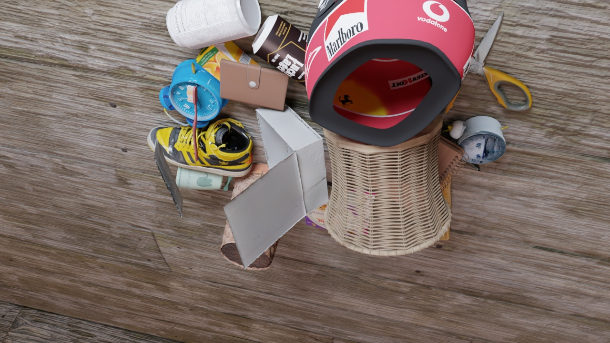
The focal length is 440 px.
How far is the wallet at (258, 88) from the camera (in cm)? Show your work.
Opposite edges: (220, 77), (286, 92)
Real span across the line of sight ≈ 12.1 cm
Span in the image = √((286 − 220)² + (92 − 77)²) = 68 px
Depth = focal length × real span / span in the image = 440 × 12.1 / 68 = 78.3 cm
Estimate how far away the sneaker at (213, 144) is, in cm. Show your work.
Opposite edges: (147, 143), (253, 143)
Real span across the line of sight ≈ 22.6 cm
Span in the image = 253 − 147 = 106 px
Depth = focal length × real span / span in the image = 440 × 22.6 / 106 = 93.8 cm
